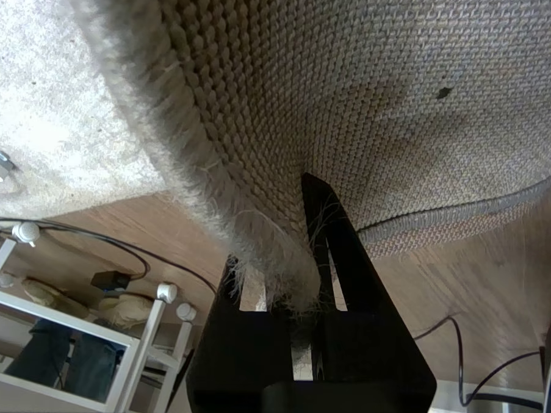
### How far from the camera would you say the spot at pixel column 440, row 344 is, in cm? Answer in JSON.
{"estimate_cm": 94.4}

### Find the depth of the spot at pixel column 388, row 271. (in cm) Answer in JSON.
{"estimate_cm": 67.7}

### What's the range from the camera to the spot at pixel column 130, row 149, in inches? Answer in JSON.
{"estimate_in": 19.9}

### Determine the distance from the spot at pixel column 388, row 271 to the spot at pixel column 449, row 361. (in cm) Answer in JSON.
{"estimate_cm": 53.0}

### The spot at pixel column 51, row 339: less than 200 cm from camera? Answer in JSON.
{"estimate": true}

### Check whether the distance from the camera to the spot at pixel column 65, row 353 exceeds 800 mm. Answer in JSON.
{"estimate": true}

